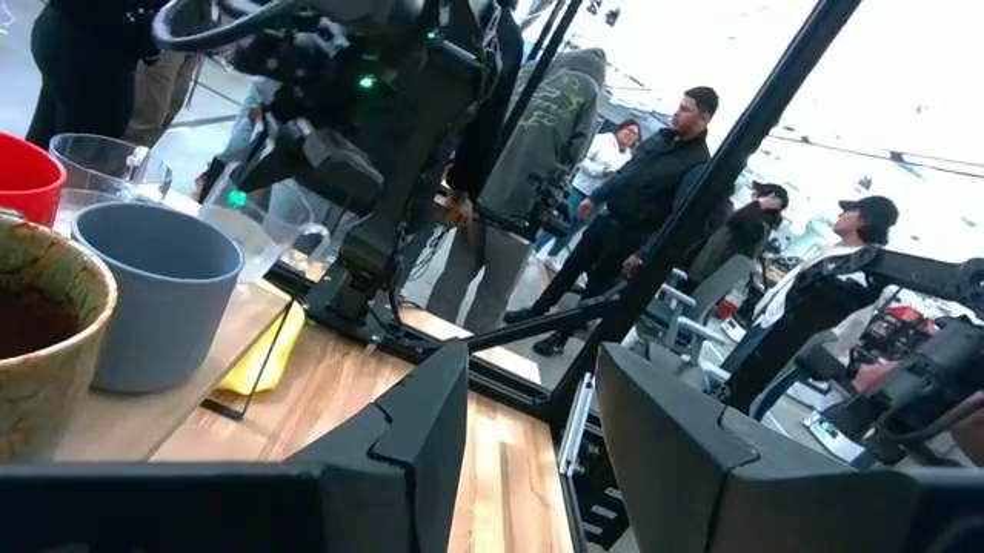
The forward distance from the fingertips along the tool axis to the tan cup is 10.5 centimetres.
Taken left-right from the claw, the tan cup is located 20.3 centimetres to the left.
